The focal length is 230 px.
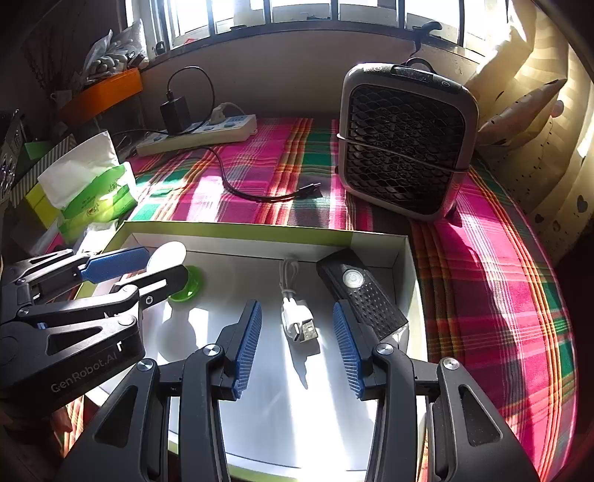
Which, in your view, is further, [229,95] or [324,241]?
[229,95]

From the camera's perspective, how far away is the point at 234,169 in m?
0.275

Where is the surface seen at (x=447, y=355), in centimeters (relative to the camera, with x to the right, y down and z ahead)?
(10.3, 7.1, 11.6)

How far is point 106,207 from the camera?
21.2 cm

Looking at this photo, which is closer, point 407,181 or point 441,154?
point 441,154

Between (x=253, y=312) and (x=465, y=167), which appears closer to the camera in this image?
(x=253, y=312)

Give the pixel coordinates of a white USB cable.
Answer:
[297,319]

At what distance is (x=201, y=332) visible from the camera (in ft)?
0.457

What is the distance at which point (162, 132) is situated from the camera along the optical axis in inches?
15.04

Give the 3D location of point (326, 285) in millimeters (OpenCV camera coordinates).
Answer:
(20, 24, 148)

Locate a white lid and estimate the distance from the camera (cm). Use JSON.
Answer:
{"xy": [169, 256], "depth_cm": 14.3}

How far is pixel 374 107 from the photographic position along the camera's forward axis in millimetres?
144

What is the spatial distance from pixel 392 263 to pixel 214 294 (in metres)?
0.132

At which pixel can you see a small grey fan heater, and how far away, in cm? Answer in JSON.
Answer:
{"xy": [405, 148], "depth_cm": 15.2}

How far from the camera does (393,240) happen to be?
0.142 metres

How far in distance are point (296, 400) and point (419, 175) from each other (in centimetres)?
18.3

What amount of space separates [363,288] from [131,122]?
2.261 feet

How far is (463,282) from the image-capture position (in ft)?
0.493

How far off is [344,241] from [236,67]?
1.600ft

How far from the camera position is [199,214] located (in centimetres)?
21.8
